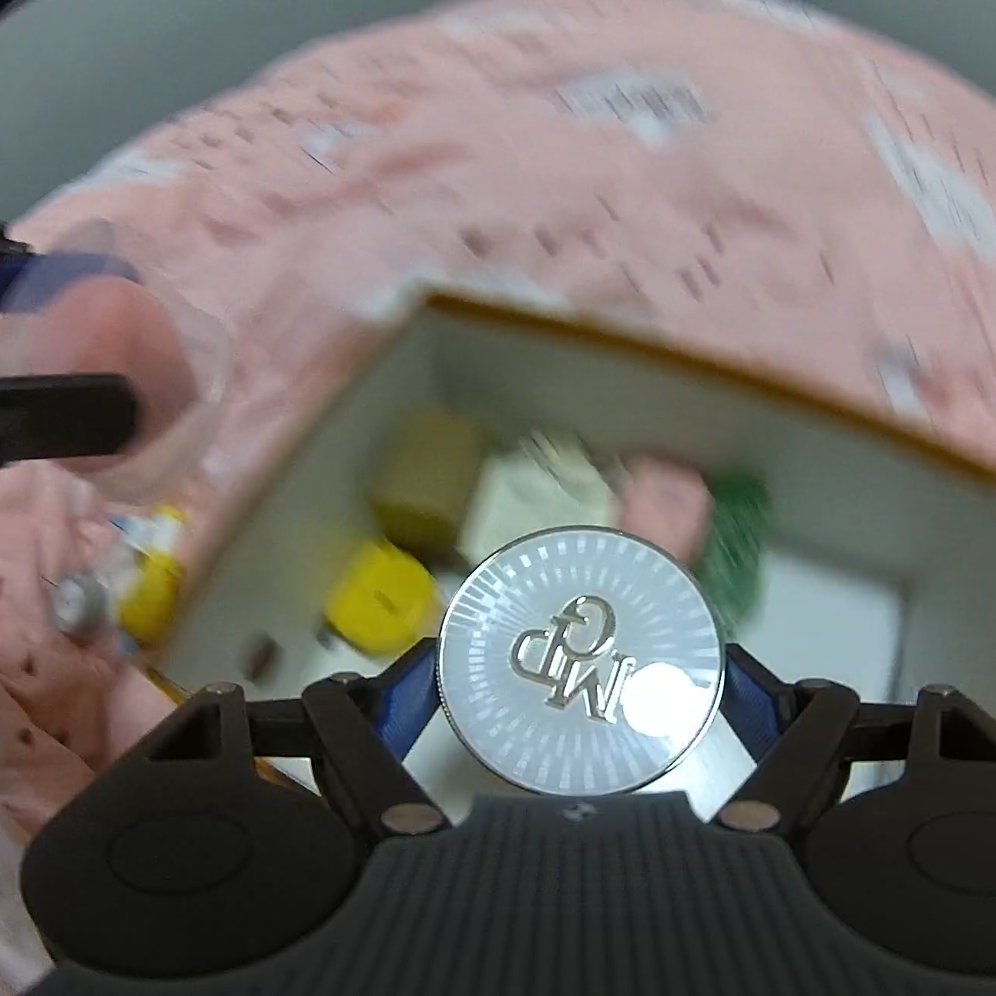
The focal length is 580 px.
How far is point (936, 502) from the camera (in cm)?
23.6
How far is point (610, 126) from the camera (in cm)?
45.4
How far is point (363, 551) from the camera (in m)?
0.277
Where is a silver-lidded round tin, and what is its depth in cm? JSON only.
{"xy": [581, 648], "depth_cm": 11.8}
